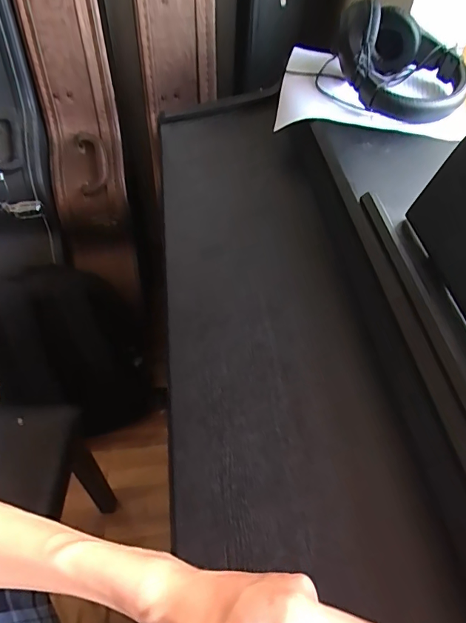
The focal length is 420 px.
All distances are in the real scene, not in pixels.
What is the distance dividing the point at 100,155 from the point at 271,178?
0.56 meters

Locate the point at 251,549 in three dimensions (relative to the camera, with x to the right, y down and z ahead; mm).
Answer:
(14, 173, 304)

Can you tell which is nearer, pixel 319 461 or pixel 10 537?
pixel 10 537

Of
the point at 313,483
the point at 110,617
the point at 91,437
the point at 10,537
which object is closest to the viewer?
the point at 10,537

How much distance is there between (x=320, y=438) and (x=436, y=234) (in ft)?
0.76

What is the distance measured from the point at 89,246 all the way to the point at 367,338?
78.3 centimetres

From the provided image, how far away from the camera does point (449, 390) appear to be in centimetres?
30.8

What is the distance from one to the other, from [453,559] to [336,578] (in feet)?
0.28

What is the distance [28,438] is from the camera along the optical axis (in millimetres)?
703

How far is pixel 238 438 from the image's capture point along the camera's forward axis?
363 mm

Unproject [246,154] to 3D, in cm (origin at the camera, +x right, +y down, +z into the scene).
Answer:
(2.1, -23.2, 63.0)

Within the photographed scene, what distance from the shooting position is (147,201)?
96.1 cm

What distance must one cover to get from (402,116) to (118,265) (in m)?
0.68

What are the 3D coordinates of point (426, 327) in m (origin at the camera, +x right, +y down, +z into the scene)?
(0.159, 0.013, 0.341)

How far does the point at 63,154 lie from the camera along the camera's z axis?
40.92 inches

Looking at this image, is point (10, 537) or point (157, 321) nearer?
point (10, 537)

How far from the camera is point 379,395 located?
0.36 metres

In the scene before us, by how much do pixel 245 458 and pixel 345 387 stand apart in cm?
10.9

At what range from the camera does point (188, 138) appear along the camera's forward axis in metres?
0.68

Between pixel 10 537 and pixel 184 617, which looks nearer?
pixel 184 617

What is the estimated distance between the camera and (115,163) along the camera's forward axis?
102.4 cm

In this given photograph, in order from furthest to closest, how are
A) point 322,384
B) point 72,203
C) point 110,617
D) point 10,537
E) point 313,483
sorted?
point 72,203
point 110,617
point 322,384
point 313,483
point 10,537

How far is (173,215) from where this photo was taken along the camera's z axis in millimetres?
568
